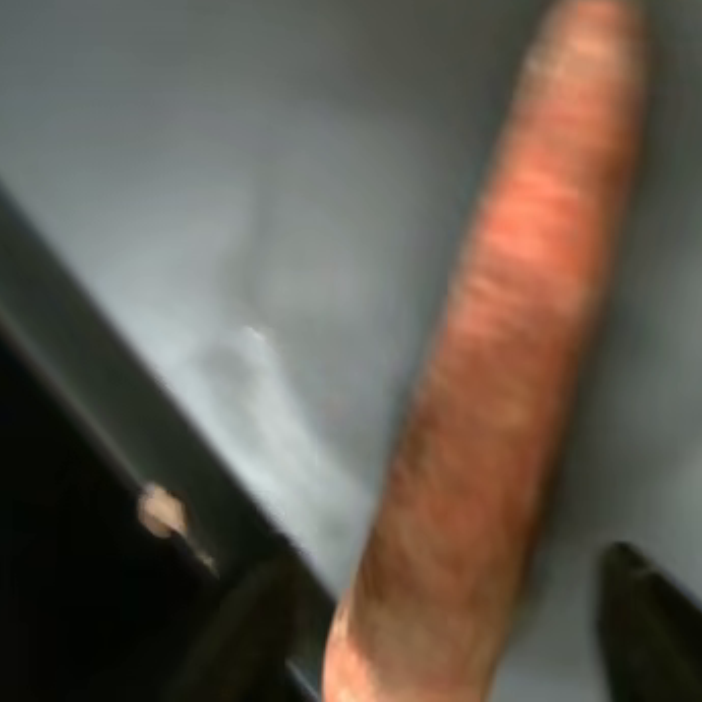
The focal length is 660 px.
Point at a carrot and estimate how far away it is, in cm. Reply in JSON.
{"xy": [422, 619], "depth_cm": 9.5}
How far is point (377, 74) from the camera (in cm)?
10.3
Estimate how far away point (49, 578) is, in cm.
11.5
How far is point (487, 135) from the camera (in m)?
0.102
